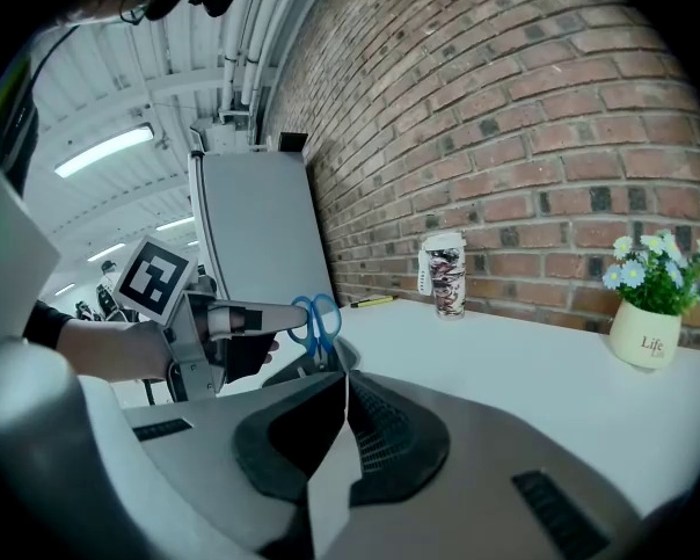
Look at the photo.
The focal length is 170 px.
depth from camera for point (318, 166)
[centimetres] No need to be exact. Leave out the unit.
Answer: 81
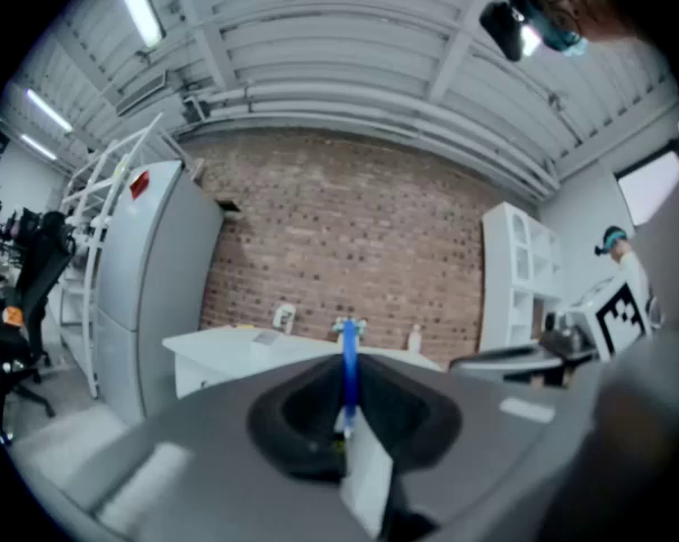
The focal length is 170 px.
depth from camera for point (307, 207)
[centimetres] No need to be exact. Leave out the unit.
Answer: 118
